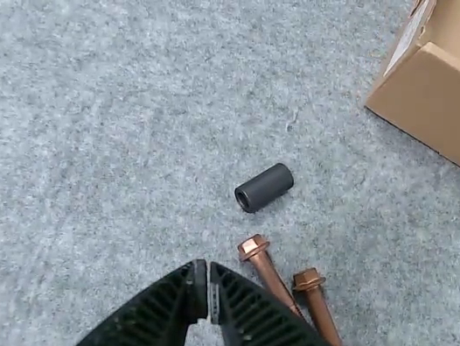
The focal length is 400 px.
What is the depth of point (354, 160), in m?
0.267
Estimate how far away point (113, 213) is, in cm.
23.2
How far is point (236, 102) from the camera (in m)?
0.268
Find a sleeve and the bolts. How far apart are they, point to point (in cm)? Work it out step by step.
Sleeve: pixel (263, 187), depth ≈ 23.3 cm
Bolts: pixel (269, 272), depth ≈ 21.6 cm
Gap in the image plane ≈ 4.7 cm
Depth gap = 23.3 − 21.6 = 1.7 cm
Straight-line distance = √(gap in the image plane² + depth gap²) = √(4.7² + 1.7²) = 5.0 cm
